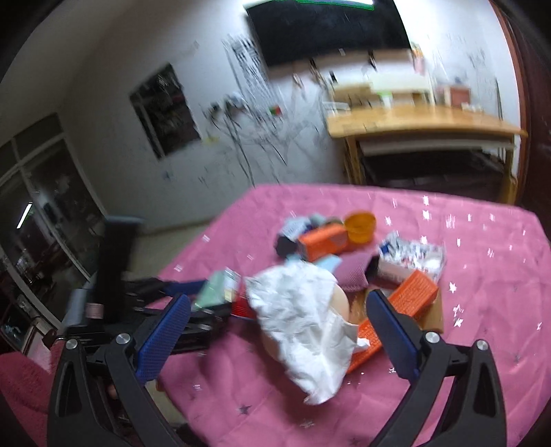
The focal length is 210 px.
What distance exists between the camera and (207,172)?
5.522 ft

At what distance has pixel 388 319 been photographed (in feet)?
0.274

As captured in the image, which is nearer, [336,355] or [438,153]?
[336,355]

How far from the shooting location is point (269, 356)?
0.539ft

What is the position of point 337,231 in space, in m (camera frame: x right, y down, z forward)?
(0.067, -0.003, 0.226)

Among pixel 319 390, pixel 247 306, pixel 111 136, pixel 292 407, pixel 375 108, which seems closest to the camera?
pixel 319 390

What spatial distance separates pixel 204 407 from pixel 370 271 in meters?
0.198

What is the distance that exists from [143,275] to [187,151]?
127.4cm

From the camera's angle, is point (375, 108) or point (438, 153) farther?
point (375, 108)

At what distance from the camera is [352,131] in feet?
2.253

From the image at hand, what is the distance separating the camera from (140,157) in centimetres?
169.6

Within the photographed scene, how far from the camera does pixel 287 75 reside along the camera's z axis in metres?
1.093

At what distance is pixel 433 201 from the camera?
247 millimetres

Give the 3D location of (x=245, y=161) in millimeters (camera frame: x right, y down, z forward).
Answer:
(-245, -569, 1560)

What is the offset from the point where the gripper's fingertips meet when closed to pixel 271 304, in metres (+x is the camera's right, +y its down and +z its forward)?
(-0.005, 0.016, 0.023)

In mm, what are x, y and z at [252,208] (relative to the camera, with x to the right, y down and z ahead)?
(-45, -50, 397)

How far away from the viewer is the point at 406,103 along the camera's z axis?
3.340 ft

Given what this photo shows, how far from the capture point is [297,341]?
12.0cm

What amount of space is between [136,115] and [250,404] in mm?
2174

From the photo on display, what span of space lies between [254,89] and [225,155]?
57.5 cm

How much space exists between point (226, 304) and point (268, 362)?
0.226 ft

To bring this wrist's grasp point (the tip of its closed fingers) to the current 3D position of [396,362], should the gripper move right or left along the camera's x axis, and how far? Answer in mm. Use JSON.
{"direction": "right", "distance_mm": 52}

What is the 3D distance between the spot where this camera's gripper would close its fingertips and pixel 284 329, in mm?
28

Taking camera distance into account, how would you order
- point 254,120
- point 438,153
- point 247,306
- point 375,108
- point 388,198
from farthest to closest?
point 254,120, point 375,108, point 438,153, point 388,198, point 247,306

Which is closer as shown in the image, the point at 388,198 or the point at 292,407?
the point at 292,407

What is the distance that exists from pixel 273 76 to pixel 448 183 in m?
1.217

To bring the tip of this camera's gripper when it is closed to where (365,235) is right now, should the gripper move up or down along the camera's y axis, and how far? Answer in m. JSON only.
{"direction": "up", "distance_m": 0.035}
